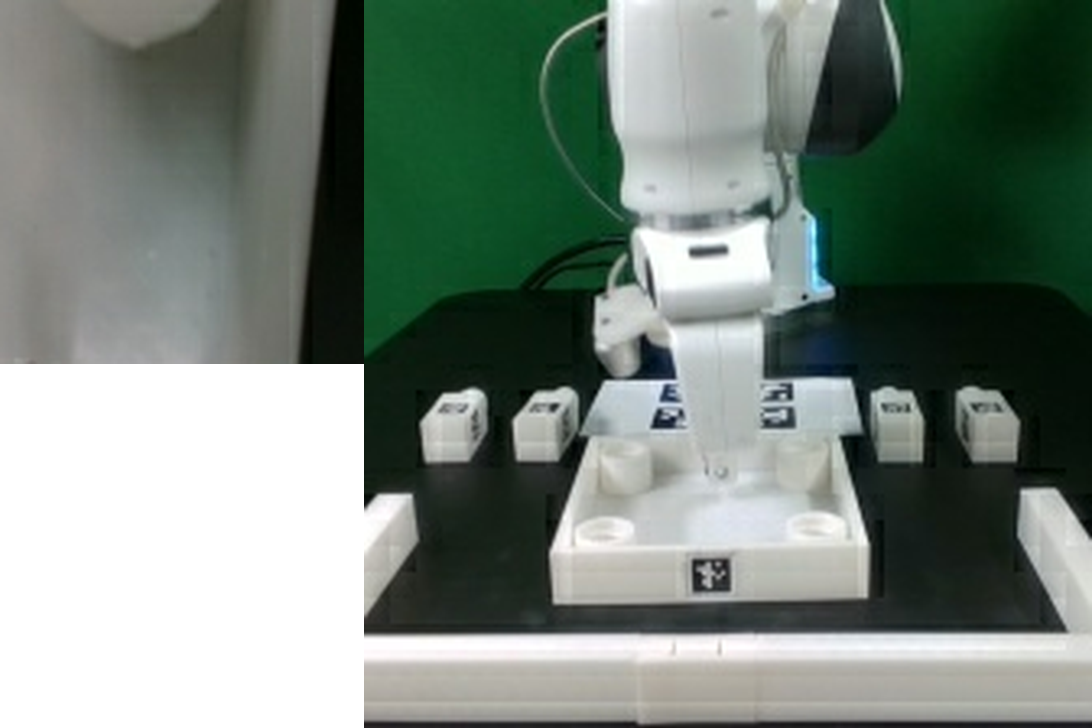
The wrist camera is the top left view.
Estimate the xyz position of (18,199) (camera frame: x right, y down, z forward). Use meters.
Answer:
(-0.032, 0.002, 0.092)

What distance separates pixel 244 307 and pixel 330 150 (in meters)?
0.027

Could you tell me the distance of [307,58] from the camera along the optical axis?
0.293ft

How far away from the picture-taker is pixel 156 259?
0.317ft

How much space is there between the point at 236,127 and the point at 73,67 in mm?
33

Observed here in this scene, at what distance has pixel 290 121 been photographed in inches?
3.62

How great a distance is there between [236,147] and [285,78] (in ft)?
0.041

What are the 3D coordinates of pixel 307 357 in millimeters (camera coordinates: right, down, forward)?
(29, 23, 105)

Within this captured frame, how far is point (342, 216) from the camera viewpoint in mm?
98

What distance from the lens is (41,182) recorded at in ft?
0.300

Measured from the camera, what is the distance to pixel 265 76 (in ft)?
0.293

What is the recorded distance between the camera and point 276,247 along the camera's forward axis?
98mm

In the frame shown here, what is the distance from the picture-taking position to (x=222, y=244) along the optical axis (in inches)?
3.81

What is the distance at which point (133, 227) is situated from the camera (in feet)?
0.311

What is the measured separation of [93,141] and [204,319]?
33mm

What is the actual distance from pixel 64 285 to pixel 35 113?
22mm

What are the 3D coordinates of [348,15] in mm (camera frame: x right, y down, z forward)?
(33, -19, 88)
